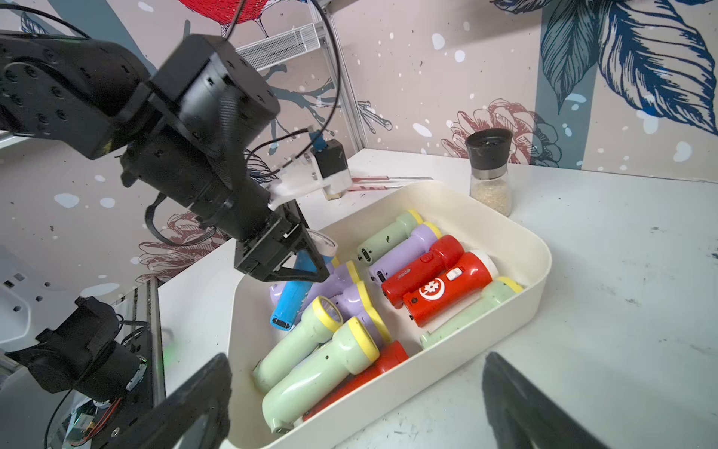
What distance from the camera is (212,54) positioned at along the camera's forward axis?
0.17 meters

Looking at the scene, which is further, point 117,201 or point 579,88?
point 117,201

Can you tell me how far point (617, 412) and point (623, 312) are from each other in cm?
10.0

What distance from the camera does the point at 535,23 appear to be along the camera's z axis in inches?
16.97

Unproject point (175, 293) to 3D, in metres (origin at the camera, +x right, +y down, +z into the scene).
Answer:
(-0.409, 0.151, 0.566)

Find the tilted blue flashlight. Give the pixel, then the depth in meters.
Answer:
(289, 303), 0.311 meters

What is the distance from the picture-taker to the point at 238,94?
0.574 ft

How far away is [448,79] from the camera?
59.0cm

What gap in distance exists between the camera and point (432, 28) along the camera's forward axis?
557mm

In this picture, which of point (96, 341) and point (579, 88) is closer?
point (96, 341)

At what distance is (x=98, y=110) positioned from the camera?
170 millimetres

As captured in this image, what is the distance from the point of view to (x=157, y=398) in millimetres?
364

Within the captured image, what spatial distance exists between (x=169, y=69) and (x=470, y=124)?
602 millimetres

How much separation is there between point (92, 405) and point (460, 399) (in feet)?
1.69

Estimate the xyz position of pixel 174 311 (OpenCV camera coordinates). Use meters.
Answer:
(-0.374, 0.171, 0.515)

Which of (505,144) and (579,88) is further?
(579,88)

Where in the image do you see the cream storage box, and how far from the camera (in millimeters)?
(388, 404), 244 millimeters

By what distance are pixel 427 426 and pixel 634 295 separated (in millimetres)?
258

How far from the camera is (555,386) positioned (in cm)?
23.5
